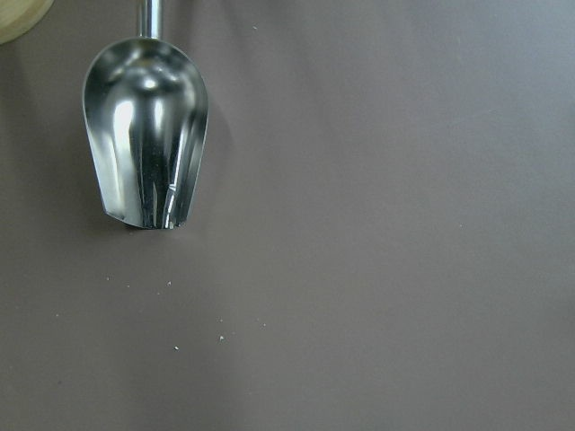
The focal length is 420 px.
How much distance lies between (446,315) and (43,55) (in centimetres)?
40.8

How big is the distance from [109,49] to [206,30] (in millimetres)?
86

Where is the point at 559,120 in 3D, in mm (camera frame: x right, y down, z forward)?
(224, -77, 343)

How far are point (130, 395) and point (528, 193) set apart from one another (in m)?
0.38

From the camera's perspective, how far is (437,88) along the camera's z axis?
0.34 metres

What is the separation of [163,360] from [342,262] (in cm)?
17.4

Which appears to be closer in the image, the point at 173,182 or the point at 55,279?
the point at 173,182

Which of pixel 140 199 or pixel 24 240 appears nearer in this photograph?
pixel 140 199

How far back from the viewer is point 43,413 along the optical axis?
0.36 m

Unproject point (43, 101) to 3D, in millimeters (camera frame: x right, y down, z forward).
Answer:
(-210, -97, 356)

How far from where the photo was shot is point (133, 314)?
1.164 ft

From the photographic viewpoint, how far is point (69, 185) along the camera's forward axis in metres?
0.36

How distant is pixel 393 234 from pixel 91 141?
0.831 feet

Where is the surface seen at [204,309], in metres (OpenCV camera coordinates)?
(-0.072, 0.081, 0.353)

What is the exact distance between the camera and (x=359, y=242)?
0.35 meters

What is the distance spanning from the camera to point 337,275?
0.35 meters

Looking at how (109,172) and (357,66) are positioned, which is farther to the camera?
(357,66)

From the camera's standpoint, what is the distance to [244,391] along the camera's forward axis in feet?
1.16

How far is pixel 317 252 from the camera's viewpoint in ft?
1.15

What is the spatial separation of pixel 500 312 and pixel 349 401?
0.483ft

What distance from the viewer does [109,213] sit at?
0.33 meters
